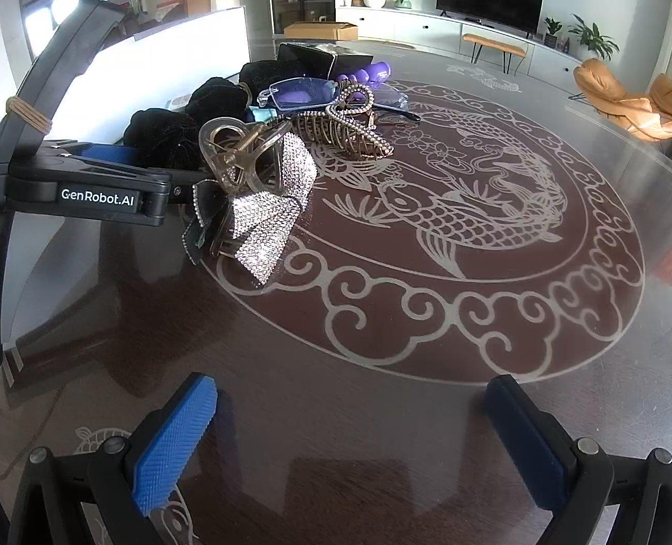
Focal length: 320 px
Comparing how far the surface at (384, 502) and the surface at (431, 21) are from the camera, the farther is the surface at (431, 21).
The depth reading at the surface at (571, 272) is 14.2 cm.
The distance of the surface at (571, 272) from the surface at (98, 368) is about 25.2 cm.
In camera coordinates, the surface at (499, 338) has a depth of 12.1 cm.
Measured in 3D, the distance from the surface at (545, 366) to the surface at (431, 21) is 308.6 cm.
